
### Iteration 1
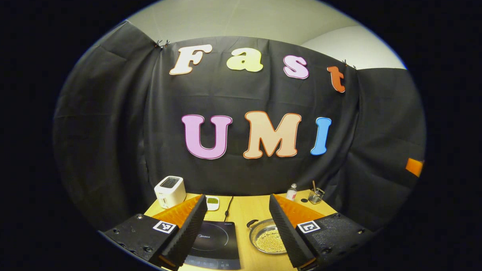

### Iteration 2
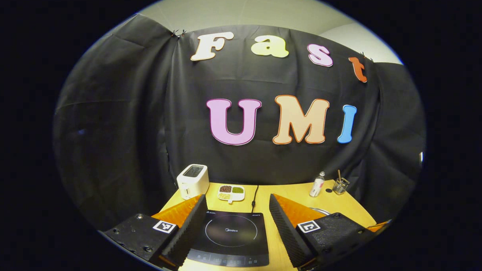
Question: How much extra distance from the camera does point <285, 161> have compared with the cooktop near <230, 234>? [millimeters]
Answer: 401 millimeters.

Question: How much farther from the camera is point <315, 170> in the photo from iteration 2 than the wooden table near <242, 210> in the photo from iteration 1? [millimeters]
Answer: 107 millimeters.

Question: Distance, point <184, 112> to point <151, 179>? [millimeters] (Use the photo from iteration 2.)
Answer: 533 millimeters.

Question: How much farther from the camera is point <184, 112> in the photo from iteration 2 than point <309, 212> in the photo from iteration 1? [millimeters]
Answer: 621 millimeters.

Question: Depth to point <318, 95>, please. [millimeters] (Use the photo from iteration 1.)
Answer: 720 millimeters.

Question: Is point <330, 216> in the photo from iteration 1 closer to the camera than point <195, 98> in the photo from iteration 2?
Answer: Yes.

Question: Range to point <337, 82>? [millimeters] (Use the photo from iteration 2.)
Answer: 595 millimeters.

